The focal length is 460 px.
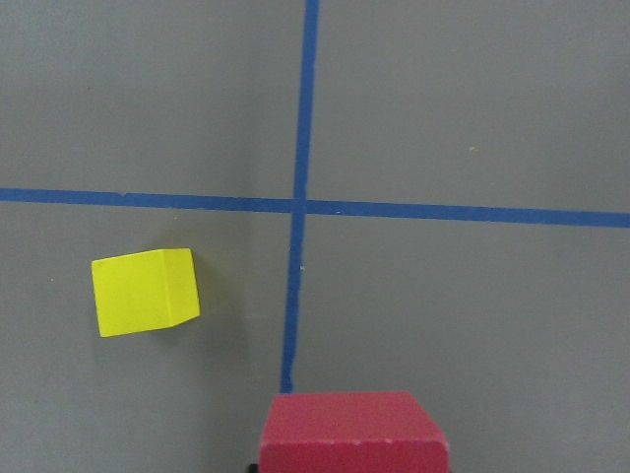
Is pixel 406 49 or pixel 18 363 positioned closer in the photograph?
pixel 406 49

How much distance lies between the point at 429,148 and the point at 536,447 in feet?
0.733

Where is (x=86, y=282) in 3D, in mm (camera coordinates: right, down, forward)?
(-176, 34, 351)

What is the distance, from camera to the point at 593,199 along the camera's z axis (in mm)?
311

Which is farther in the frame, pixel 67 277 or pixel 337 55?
pixel 67 277

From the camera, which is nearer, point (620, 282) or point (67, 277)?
point (620, 282)

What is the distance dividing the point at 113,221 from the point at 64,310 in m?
0.081

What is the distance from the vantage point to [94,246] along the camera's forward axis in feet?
1.146

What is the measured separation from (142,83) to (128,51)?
26 mm

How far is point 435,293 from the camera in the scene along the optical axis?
324 mm

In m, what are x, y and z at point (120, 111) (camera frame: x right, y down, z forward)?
(-0.146, -0.095, 0.344)

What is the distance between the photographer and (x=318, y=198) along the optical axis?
0.330m

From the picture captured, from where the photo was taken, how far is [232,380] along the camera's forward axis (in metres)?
0.340

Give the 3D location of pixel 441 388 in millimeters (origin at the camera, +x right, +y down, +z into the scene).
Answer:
(90, 107, 325)

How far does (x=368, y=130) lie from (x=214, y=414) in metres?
0.238

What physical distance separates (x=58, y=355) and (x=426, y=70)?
0.349 metres

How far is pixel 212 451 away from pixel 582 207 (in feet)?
1.046

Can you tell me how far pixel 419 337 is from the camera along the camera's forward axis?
32.6 cm

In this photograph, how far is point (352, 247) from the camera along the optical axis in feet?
1.079

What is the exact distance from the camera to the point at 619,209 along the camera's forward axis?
0.309 m

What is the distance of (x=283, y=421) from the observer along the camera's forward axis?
0.441 ft
